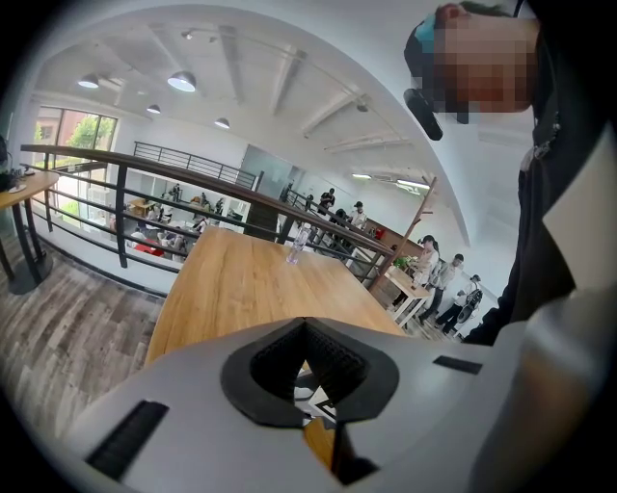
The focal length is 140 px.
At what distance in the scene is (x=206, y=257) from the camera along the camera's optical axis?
19.65 inches

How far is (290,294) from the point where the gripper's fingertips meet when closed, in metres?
0.463

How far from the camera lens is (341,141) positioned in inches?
173.17

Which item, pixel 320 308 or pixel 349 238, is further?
pixel 349 238

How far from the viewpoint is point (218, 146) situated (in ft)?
13.832

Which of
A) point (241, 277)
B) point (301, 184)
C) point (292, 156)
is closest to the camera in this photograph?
point (241, 277)

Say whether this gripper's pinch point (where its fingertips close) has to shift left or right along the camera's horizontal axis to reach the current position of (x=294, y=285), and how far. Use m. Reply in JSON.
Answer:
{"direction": "left", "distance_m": 0.058}

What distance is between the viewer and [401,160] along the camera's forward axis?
3345 mm

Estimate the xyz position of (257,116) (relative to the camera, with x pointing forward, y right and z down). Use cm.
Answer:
(402.0, -172.5, -471.1)

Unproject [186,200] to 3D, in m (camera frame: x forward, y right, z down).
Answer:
(4.717, -4.776, -1.861)

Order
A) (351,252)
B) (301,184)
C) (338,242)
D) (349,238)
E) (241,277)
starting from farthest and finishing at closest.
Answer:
(301,184)
(338,242)
(351,252)
(349,238)
(241,277)

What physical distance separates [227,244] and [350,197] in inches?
240.80

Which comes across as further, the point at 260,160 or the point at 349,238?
the point at 260,160

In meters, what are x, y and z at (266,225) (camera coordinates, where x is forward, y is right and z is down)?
(4.935, -1.376, -0.745)

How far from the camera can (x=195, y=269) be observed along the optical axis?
425mm

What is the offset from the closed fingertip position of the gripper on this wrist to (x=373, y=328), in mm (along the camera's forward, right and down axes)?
(439, 284, 301)

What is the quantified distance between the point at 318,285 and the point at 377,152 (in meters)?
4.826

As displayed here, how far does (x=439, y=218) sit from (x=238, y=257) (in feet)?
17.278

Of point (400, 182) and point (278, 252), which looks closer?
point (278, 252)

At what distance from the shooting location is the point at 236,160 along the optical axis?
4792 mm

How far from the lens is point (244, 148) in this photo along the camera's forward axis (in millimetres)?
4686

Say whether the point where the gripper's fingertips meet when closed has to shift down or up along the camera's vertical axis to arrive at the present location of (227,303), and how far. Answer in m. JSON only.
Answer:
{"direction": "down", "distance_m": 0.114}

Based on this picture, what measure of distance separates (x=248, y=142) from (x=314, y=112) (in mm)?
2635

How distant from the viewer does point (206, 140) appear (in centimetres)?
388.6

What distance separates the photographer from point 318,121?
360.6 centimetres

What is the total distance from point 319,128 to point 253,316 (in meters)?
5.769

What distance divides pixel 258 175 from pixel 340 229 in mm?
5720
